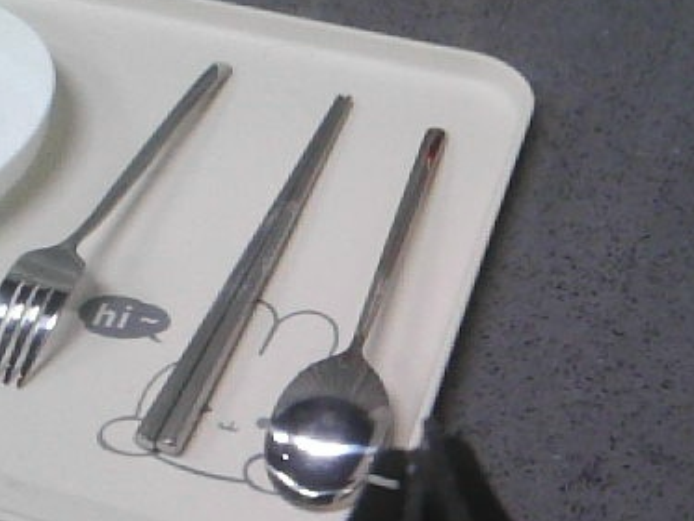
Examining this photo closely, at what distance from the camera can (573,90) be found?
0.414m

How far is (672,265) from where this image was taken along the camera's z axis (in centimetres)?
33.3

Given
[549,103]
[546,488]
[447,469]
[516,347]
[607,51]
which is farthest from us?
[607,51]

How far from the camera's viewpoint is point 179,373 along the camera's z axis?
29.6 centimetres

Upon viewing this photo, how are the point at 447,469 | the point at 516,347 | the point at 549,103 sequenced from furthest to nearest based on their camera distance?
the point at 549,103, the point at 516,347, the point at 447,469

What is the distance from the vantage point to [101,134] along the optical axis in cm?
38.6

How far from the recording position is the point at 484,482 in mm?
101

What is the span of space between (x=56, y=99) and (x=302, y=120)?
10.6 centimetres

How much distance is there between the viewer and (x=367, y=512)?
0.309 ft

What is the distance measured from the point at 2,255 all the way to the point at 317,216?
0.370 ft

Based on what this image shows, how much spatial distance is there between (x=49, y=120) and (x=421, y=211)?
155 mm

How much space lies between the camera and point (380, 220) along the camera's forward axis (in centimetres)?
35.1

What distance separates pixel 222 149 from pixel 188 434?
138mm

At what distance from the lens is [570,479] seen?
0.889 feet

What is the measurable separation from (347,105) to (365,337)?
133mm

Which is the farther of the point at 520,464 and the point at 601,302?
the point at 601,302

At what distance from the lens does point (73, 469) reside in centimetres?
27.6

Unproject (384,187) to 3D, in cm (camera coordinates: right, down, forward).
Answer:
(1.5, -2.9, 36.4)

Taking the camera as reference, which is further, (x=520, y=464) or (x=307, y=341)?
(x=307, y=341)

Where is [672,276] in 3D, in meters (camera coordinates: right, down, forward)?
(0.119, 0.006, 0.329)

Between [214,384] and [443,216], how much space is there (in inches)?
4.38

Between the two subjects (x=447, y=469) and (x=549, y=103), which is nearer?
(x=447, y=469)

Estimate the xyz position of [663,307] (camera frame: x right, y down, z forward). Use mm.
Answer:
(112, 17, 318)
